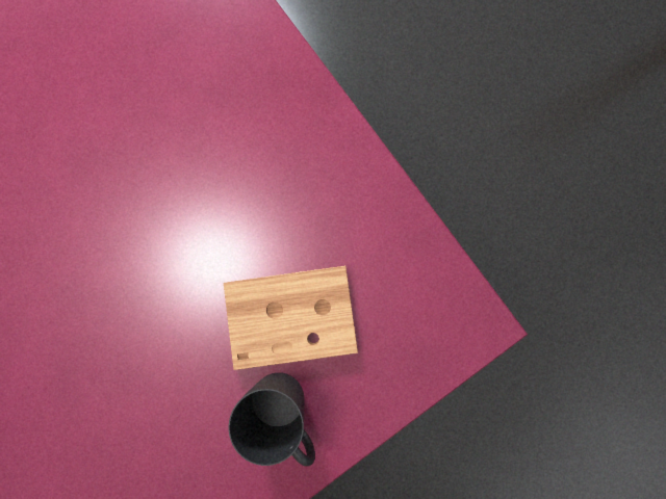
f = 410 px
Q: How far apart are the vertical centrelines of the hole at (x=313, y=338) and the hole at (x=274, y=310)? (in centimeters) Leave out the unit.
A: 6
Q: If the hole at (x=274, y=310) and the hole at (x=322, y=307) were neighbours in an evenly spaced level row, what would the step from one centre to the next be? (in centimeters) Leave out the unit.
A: 6
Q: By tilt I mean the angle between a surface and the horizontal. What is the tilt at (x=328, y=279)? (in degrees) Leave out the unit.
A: 0
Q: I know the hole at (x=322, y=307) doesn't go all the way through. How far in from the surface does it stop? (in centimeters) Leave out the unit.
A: 1
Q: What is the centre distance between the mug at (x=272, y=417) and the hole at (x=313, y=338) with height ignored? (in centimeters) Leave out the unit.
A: 8
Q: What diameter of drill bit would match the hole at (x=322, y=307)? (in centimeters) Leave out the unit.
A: 2
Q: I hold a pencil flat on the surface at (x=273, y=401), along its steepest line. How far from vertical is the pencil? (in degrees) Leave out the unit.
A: 90
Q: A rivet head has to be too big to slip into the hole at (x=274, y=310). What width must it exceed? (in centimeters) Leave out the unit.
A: 2
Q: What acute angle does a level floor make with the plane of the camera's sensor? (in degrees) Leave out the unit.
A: 3
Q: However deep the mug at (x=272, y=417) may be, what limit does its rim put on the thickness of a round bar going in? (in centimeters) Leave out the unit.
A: 7
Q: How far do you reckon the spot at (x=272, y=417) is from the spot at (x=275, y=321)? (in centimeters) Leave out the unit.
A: 11
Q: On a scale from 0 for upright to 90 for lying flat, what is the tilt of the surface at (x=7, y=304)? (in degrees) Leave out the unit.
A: 90
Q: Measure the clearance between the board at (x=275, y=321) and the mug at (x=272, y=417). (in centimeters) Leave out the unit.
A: 1
